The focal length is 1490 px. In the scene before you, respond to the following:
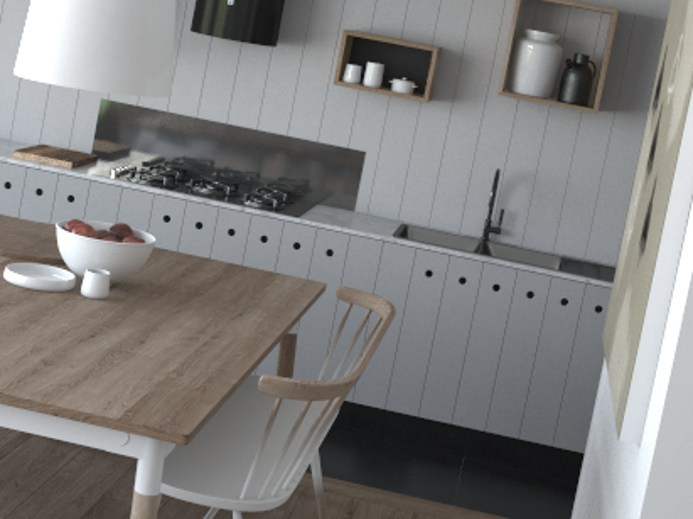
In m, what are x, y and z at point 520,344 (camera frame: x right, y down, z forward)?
(0.77, 0.37, 6.67)

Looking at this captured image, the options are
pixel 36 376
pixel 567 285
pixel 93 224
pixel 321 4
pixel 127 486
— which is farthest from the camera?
pixel 321 4

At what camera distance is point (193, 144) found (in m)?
7.32

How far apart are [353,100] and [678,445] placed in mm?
3931

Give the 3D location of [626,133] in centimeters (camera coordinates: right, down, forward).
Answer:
(133, -60, 703)

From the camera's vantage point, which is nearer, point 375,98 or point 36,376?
point 36,376

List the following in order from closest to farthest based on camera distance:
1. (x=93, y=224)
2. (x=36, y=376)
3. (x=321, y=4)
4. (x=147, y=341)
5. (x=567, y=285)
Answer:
(x=36, y=376) < (x=147, y=341) < (x=93, y=224) < (x=567, y=285) < (x=321, y=4)

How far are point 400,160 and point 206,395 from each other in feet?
11.9

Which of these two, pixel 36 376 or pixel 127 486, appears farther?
pixel 127 486

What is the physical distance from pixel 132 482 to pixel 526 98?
267 cm

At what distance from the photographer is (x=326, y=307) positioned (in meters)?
6.77

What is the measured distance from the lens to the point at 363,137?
7.20m

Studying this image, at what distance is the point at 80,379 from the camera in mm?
3648

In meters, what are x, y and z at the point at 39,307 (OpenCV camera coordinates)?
(-0.87, 0.13, 4.27)

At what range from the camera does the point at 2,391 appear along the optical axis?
3.44m

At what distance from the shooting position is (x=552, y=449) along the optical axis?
673 centimetres

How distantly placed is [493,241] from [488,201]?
0.20m

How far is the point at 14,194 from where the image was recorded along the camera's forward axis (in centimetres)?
690

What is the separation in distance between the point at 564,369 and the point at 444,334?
0.55 metres

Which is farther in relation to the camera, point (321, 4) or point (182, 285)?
point (321, 4)

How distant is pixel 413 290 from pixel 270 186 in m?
1.03

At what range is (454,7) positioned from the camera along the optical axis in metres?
7.05

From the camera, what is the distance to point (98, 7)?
4.03 m
